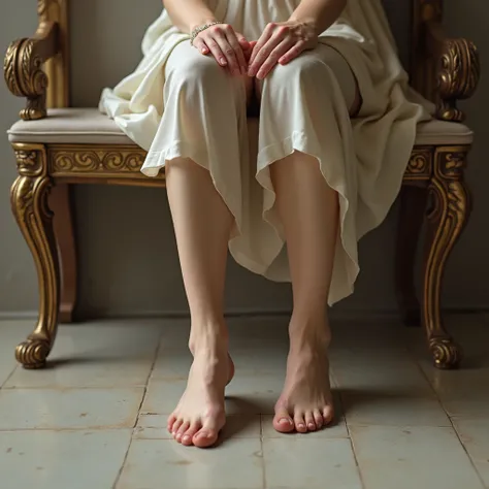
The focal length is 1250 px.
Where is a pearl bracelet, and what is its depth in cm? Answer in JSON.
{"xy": [200, 30], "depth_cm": 204.4}
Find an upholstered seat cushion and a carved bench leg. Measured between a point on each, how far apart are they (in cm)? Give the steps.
Upholstered seat cushion: pixel (111, 133), depth: about 213.7 cm
Carved bench leg: pixel (38, 246), depth: about 222.0 cm
Offset in the image plane: about 23.7 cm
Depth offset = 222.0 - 213.7 = 8.3 cm
Total distance = sqrt(offset in the image plane^2 + depth offset^2) = sqrt(23.7^2 + 8.3^2) = 25.1 cm
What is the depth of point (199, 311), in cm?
199.2
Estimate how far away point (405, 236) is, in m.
2.52
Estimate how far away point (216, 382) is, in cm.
197.6
